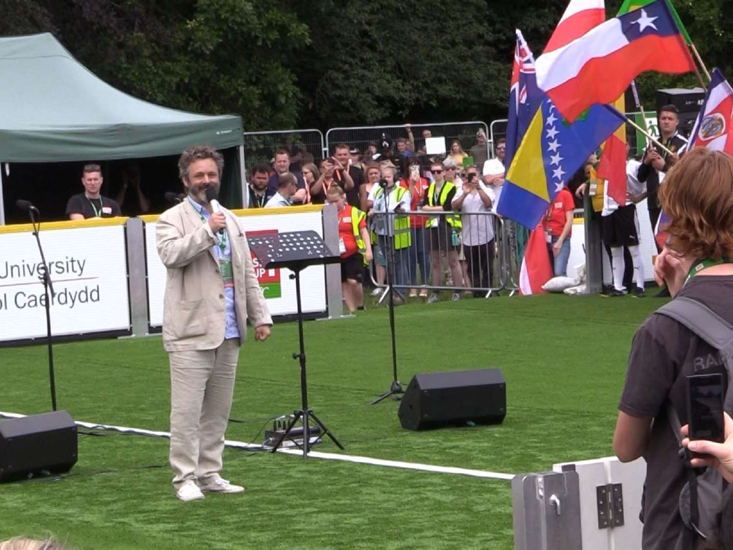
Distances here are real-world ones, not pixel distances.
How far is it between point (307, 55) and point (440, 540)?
3352cm

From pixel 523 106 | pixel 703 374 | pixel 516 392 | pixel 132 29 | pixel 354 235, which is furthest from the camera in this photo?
pixel 132 29

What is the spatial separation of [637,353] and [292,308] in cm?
1467

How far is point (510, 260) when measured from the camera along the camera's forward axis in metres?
20.9

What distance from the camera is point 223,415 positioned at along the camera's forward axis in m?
9.04

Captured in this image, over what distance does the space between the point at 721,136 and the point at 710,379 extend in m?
9.49

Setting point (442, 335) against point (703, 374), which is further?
point (442, 335)

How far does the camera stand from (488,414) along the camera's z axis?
11.0m

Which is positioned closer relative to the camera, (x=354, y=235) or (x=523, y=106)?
(x=523, y=106)

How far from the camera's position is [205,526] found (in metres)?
8.25

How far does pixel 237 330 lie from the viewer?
9001mm

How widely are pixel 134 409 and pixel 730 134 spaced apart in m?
5.45

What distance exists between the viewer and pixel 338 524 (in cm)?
812

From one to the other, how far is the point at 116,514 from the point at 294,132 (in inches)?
780

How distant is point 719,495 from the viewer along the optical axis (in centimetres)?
377

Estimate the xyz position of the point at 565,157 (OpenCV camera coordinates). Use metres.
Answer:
(1.75, -1.03, 13.14)

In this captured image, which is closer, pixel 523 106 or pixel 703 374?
pixel 703 374

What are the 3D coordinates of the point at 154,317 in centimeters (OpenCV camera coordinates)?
(-250, 49, 1764)

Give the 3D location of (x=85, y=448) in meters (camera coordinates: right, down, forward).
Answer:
(-2.05, 1.27, 10.94)

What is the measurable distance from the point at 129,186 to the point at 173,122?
342cm

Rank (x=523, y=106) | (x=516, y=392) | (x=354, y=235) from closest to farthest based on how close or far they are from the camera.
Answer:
(x=516, y=392) < (x=523, y=106) < (x=354, y=235)

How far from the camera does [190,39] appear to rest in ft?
116

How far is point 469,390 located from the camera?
1095 centimetres
